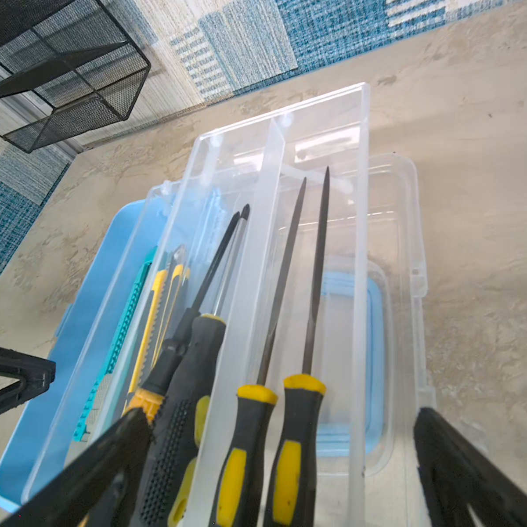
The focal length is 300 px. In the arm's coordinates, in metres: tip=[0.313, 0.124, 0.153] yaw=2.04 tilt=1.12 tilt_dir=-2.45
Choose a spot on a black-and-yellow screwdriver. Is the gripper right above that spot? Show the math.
Black-and-yellow screwdriver: at (243, 471)
Going straight down, the gripper lands at: (308, 438)
Offset right in the picture ≈ -0.019 m
Offset up in the picture ≈ -0.009 m
Picture right, in the arm's axes = (cos(yaw), sin(yaw)) = (cos(2.04), sin(2.04)) = (-0.452, 0.892)
Picture up, in the arm's axes = (-sin(yaw), cos(yaw)) = (-0.892, -0.452)
Move = offset right × picture right + offset up × picture up = -0.019 × (-0.452, 0.892) + (-0.009) × (-0.892, -0.452) = (0.017, -0.013) m
Target = tip + move = (0.313, 0.124) + (0.017, -0.013) = (0.330, 0.111) m
Length of the move = √(0.017² + (-0.013)²) = 0.021 m
Lined up (within 0.02 m)? 0.021 ≥ 0.02, so no
